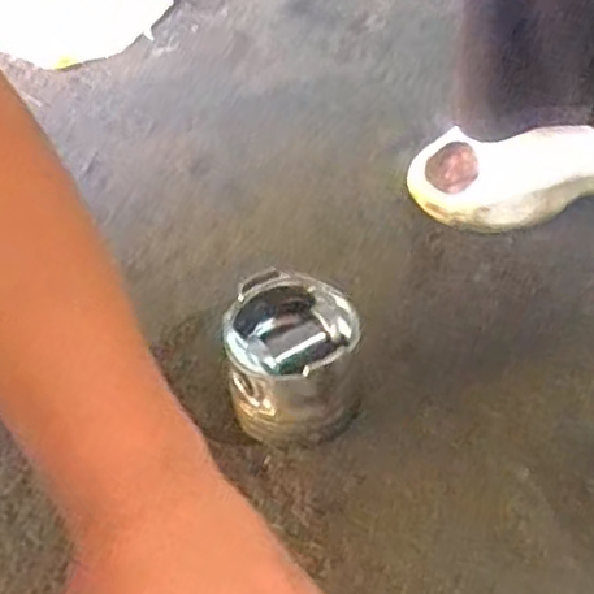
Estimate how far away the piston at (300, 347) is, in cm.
58.3
